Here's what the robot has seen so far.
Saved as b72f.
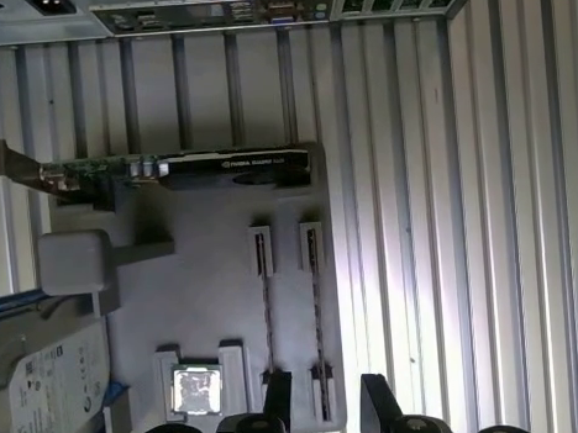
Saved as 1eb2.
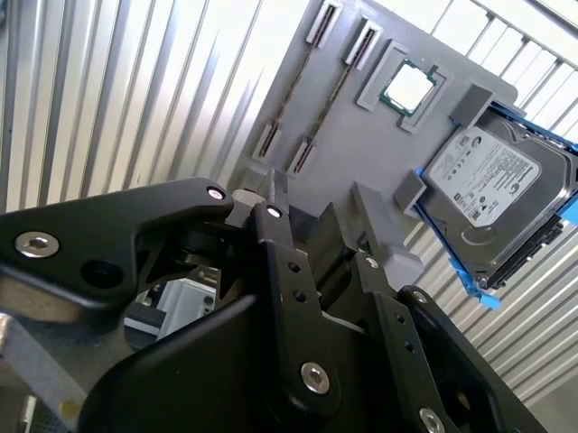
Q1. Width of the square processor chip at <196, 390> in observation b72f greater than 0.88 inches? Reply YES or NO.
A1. YES.

